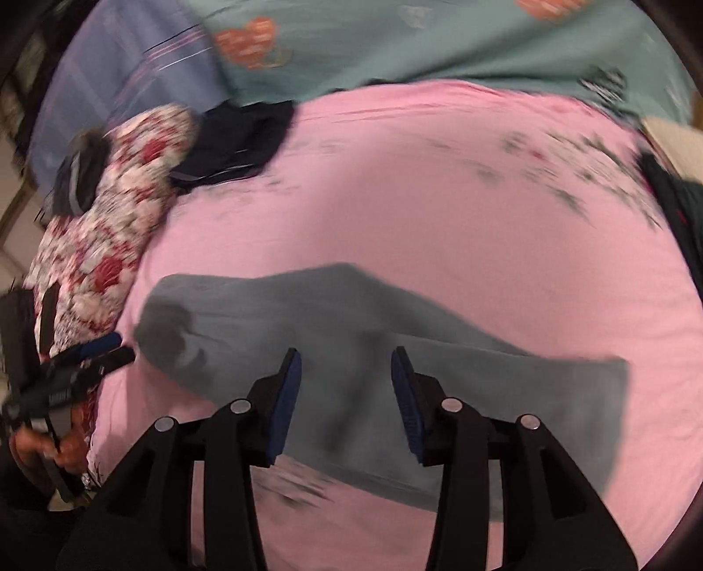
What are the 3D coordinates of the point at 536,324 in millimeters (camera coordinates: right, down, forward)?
(161, 33, 188)

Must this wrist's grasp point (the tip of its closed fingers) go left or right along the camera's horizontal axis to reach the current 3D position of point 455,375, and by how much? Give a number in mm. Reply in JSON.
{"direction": "right", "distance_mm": 78}

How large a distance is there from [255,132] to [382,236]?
34.3 cm

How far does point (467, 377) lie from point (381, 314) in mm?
89

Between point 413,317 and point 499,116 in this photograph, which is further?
point 499,116

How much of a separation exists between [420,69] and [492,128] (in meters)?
0.173

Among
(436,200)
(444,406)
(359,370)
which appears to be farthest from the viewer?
(436,200)

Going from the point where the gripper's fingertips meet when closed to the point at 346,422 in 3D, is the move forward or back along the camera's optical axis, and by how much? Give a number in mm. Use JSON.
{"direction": "forward", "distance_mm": 57}

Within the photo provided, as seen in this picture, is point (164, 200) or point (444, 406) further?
point (164, 200)

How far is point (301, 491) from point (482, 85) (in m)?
0.628

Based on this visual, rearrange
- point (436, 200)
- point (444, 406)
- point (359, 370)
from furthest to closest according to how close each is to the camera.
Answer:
1. point (436, 200)
2. point (359, 370)
3. point (444, 406)

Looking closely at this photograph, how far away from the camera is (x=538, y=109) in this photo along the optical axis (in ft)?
1.011

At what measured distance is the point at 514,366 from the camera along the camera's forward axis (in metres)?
0.169

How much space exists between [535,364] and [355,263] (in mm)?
193

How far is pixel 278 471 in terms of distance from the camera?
17.8cm

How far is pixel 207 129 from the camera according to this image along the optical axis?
453 mm

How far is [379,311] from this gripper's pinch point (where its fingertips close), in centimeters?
10.3

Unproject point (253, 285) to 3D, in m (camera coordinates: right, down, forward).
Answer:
(-0.104, -0.001, 0.282)

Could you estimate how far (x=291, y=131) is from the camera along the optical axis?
1.460ft

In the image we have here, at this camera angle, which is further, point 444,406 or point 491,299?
point 491,299

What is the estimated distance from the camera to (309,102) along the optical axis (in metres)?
0.454

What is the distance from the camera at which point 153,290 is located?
0.297 meters

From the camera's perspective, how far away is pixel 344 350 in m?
0.214

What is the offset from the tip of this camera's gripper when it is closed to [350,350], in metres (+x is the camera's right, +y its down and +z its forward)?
(0.000, 0.016, 0.083)

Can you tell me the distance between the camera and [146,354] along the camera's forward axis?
26.1 cm

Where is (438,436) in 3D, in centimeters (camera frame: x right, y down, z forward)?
(2.4, 4.1, 6.2)

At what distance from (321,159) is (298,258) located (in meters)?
0.186
